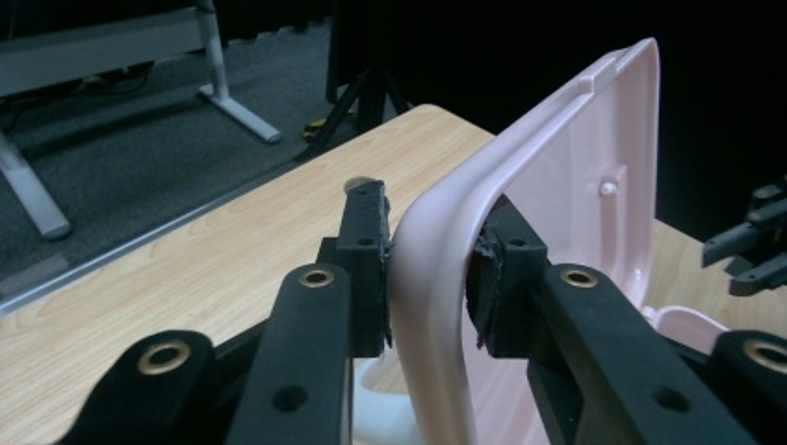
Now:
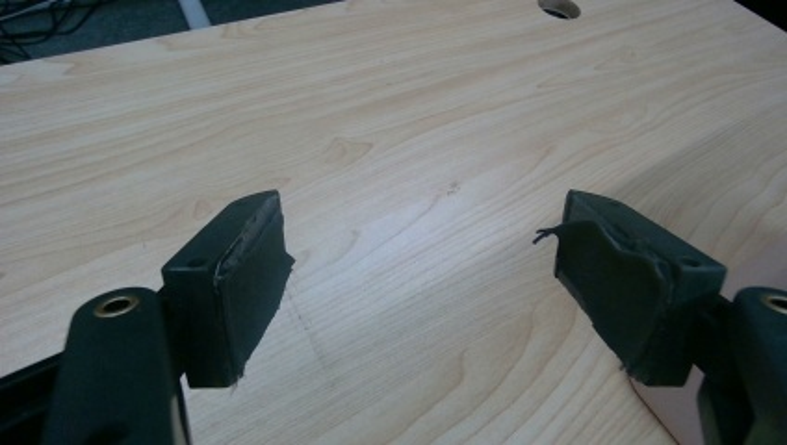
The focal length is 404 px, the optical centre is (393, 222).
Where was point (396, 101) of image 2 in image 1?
hidden
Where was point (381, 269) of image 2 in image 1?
out of view
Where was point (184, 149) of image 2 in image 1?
out of view
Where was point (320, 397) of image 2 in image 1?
out of view
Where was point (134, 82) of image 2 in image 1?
out of view
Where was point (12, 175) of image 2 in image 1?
out of view
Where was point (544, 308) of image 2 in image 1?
out of view
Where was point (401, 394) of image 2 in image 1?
out of view
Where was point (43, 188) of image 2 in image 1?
out of view
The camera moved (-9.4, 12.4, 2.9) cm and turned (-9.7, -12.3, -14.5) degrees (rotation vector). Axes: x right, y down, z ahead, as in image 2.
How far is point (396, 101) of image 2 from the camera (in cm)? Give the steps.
Same point in image 1: hidden, so can't triangulate
Depth by eye ~ 32.9 cm
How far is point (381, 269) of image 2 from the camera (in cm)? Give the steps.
Same point in image 1: out of view, so can't triangulate
Depth by eye ~ 24.5 cm
